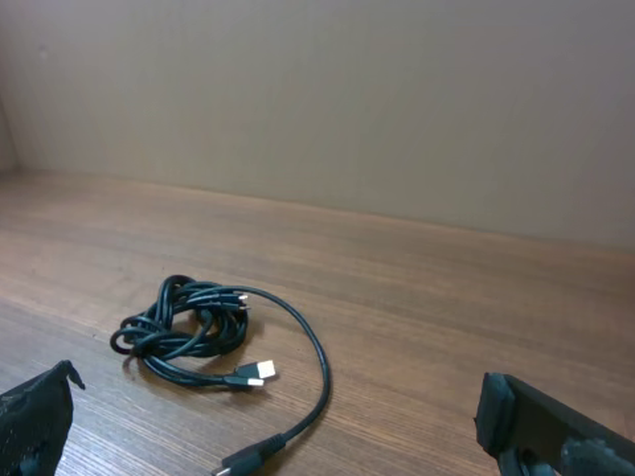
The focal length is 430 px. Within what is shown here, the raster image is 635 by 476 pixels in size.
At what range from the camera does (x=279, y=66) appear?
619mm

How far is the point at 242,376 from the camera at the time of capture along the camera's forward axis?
1.112 ft

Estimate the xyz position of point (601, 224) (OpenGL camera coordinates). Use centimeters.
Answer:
(34.3, 1.7, -54.8)

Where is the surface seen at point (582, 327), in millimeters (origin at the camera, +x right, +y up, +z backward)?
(242, -82, -413)

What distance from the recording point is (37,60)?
0.80 metres

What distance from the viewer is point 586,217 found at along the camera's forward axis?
55.2 centimetres

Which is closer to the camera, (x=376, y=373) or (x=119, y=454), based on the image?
(x=119, y=454)

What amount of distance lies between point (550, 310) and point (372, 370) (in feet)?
0.66

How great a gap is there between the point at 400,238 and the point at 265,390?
0.31 metres

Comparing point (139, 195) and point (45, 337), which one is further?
point (139, 195)

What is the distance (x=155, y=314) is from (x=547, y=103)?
1.608 ft

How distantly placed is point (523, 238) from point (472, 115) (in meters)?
0.17

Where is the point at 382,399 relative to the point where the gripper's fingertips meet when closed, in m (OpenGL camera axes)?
(0.057, -0.089, -0.238)

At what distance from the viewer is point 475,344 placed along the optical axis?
0.39 metres

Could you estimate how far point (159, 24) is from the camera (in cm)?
66.3

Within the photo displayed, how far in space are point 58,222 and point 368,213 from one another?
0.48m

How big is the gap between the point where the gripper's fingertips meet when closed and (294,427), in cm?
23.0

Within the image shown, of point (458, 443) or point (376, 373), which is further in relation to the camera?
point (376, 373)

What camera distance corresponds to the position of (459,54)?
52.9cm

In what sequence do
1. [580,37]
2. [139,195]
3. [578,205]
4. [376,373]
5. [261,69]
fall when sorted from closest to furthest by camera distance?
[376,373]
[580,37]
[578,205]
[261,69]
[139,195]

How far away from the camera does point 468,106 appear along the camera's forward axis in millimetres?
549

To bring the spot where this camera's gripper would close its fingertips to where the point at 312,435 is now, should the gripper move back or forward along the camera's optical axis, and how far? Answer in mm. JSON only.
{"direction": "forward", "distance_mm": 208}

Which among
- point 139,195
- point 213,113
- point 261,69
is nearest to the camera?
point 261,69

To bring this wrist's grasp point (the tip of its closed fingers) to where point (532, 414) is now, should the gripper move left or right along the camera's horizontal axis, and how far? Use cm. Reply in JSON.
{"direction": "right", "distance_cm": 4.8}

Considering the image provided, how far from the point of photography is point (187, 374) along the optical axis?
0.33 m

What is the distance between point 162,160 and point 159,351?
523 millimetres

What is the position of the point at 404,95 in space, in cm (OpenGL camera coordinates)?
(11.2, 18.6, -57.1)
